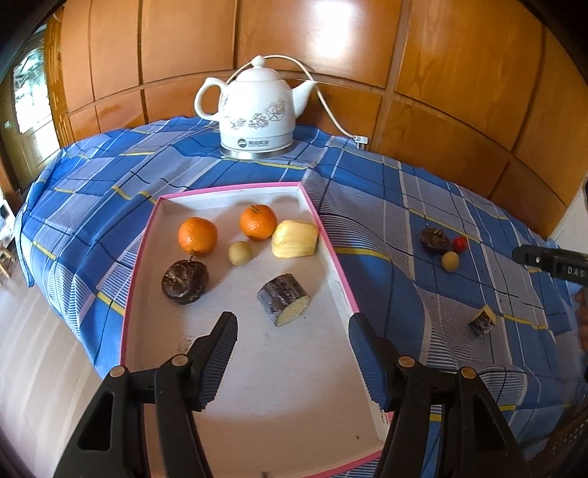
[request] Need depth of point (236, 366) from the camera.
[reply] 160 millimeters
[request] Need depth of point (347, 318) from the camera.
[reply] 183 millimeters
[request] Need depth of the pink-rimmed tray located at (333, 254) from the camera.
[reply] 210 millimeters
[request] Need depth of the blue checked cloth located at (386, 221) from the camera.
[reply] 307 millimeters
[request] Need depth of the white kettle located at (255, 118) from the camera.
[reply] 330 millimeters
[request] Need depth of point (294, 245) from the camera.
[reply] 227 millimeters
